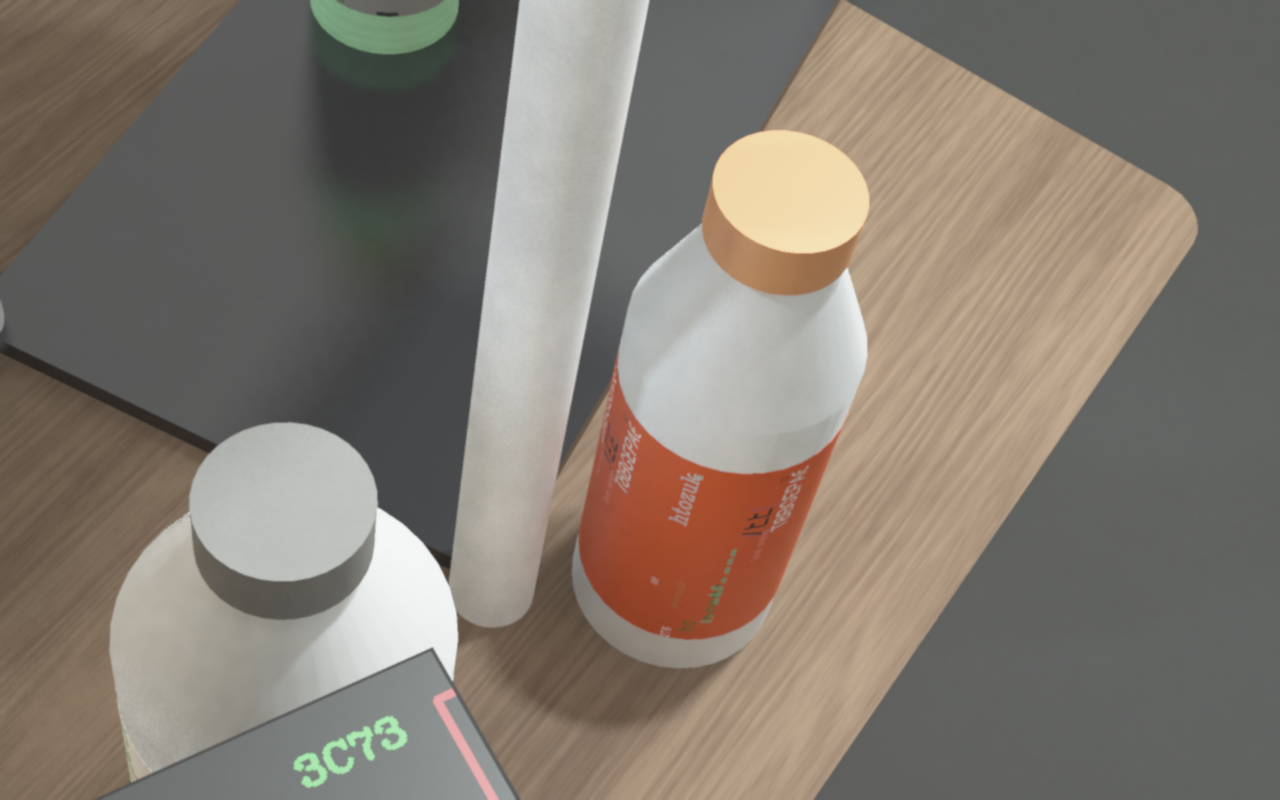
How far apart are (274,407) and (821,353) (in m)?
0.168

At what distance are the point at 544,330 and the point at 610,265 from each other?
0.161 meters

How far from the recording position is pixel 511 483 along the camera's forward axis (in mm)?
434

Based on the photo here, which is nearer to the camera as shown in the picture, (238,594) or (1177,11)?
(238,594)

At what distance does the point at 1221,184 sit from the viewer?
605 millimetres

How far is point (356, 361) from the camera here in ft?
1.701

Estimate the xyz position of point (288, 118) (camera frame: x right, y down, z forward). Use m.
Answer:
(-0.098, -0.078, 0.561)

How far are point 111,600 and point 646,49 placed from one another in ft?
0.751

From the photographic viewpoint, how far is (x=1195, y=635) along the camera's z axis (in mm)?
515

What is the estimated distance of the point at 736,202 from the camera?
377 millimetres

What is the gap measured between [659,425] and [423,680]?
0.153 metres

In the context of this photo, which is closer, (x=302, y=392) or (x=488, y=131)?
(x=302, y=392)

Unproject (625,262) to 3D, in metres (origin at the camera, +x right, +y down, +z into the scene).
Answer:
(-0.004, -0.037, 0.549)

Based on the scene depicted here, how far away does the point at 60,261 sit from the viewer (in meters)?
0.523

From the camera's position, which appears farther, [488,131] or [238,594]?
[488,131]

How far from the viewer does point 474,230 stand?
1.797 feet

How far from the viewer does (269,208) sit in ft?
1.780
